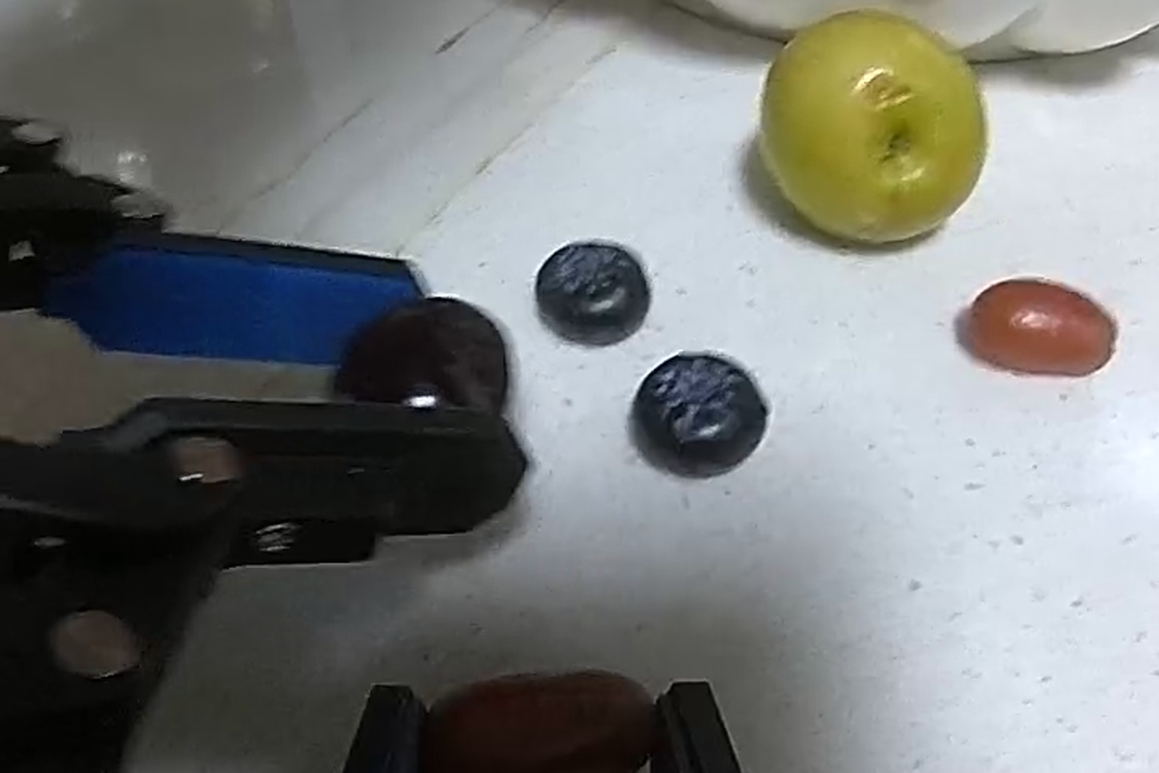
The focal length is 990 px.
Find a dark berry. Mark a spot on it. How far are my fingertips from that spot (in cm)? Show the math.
Where the fingertips would meet: pixel (546, 717), depth ≈ 12.9 cm
Dark berry: pixel (590, 287), depth ≈ 18.2 cm
Forward = object depth - fingertip depth = 18.2 - 12.9 = 5.3 cm
Right of the fingertips ≈ 0.9 cm
Down from the fingertips ≈ -6.6 cm
Straight-line distance = √(forward² + right² + down²) = √(5.3² + 0.9² + (-6.6)²) = 8.5 cm
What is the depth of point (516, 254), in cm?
20.9
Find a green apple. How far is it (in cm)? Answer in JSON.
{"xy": [866, 121], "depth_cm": 17.3}
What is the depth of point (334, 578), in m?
0.159
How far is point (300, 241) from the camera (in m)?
0.222
